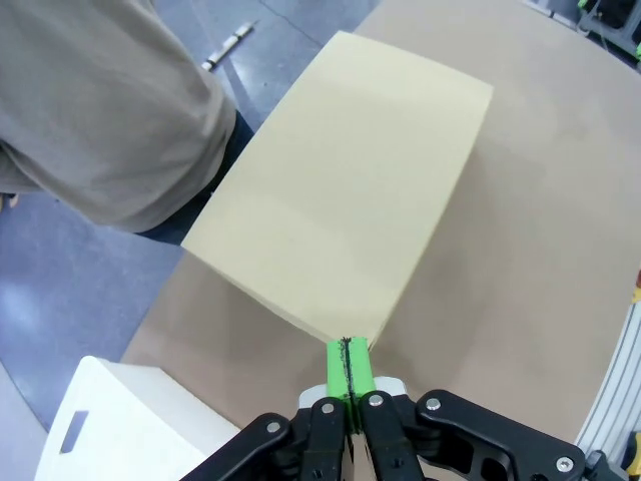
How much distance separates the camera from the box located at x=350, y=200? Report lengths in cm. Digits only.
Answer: 35.1
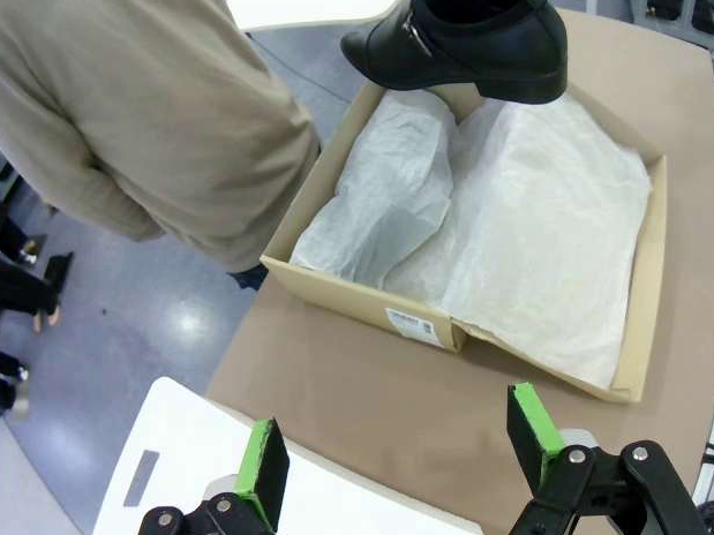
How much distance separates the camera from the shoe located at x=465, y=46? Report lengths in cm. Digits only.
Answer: 29.6
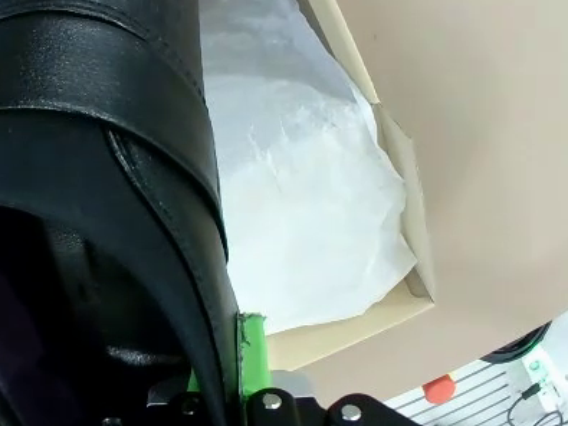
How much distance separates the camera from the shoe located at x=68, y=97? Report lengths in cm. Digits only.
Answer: 8.2
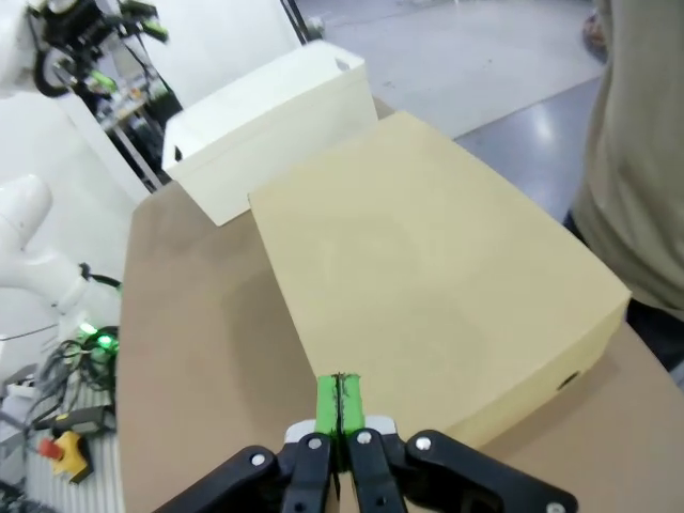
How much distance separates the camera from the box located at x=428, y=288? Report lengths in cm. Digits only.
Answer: 27.4
